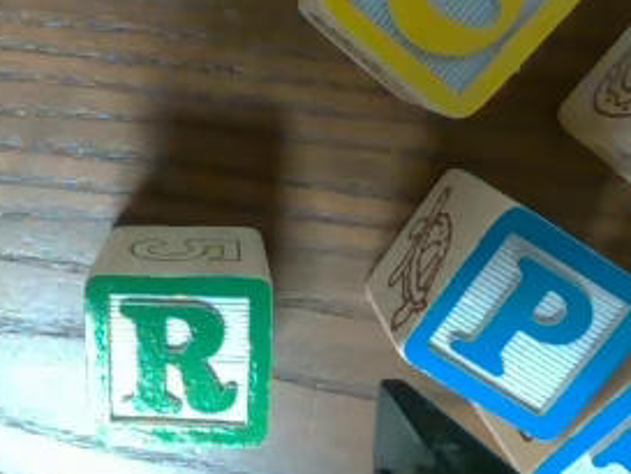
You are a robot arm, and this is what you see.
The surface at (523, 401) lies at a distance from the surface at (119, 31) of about 9.4 cm.
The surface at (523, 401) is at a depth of 13.0 cm.
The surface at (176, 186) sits 14.4 cm from the camera.
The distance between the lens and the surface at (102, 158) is 14.1 cm.
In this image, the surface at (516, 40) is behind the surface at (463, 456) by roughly 3.5 cm.
